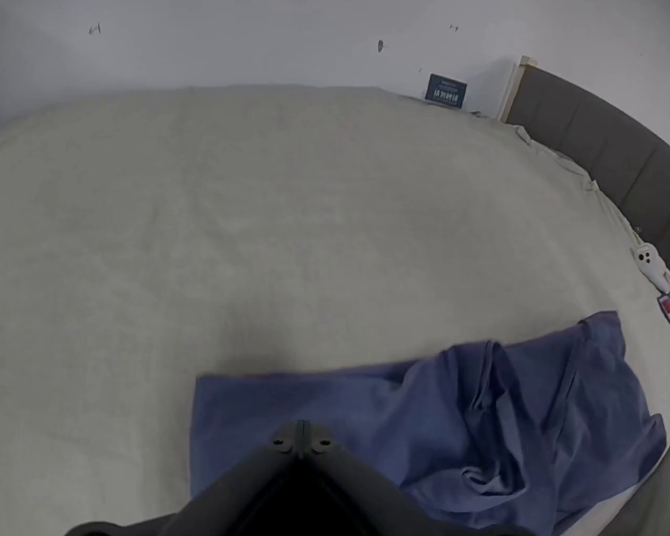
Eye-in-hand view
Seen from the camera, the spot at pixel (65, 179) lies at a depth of 0.306 metres.
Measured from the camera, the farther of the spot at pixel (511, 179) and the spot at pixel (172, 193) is the spot at pixel (511, 179).
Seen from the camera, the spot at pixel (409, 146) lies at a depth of 0.539 metres.
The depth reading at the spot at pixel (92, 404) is 0.141 metres.
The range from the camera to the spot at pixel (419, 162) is 0.490 metres.
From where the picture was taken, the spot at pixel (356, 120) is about 0.606 metres away.
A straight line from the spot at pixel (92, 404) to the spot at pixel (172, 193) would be 0.247 metres long.
